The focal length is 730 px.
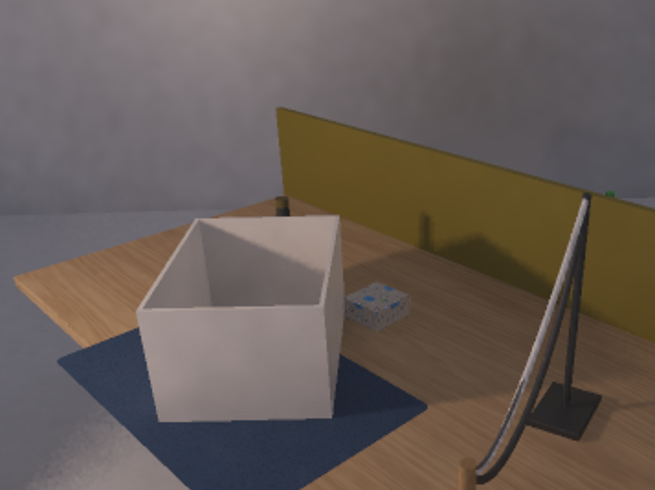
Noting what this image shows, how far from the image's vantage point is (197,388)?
49.28 inches

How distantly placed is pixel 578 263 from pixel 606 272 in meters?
0.40

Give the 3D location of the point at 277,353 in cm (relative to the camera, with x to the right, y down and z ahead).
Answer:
(-8.1, 18.0, 121.2)

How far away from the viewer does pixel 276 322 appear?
1188 mm

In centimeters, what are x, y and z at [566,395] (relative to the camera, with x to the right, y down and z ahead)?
(40.5, 25.7, 119.3)

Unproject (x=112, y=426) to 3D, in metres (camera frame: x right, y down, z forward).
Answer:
(-0.698, 0.598, 2.445)

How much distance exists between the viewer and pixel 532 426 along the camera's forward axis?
3.892ft

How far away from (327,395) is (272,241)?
433 millimetres

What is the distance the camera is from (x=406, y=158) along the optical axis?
6.010 feet

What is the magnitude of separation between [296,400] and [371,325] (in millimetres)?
326

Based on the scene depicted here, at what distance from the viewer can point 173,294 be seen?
136.9 cm

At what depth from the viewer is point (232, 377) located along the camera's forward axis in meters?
1.24

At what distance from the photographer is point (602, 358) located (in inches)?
53.57

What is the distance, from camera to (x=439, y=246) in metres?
1.83

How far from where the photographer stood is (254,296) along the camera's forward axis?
63.77 inches
